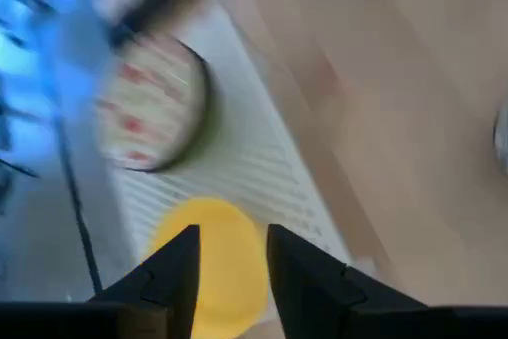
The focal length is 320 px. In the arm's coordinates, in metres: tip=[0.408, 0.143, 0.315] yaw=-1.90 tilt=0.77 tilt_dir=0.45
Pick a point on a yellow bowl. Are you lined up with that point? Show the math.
Yellow bowl: pixel (234, 274)
Where the gripper would land, going straight down: (376, 236)
Gap right in the picture ≈ -0.085 m
Gap up in the picture ≈ -0.030 m
Picture right, in the arm's axes = (cos(yaw), sin(yaw)) = (cos(-1.90), sin(-1.90)) = (-0.323, -0.946)
Picture up, in the arm's axes = (-sin(yaw), cos(yaw)) = (0.946, -0.323)
Move = gap right × picture right + gap up × picture up = -0.085 × (-0.323, -0.946) + (-0.030) × (0.946, -0.323) = (-0.001, 0.090) m
Goal = tip + move = (0.408, 0.143) + (-0.001, 0.090) = (0.407, 0.233) m
Distance to move = √((-0.001)² + 0.090²) = 0.090 m
Lined up (within 0.02 m)? 0.090 ≥ 0.02, so no
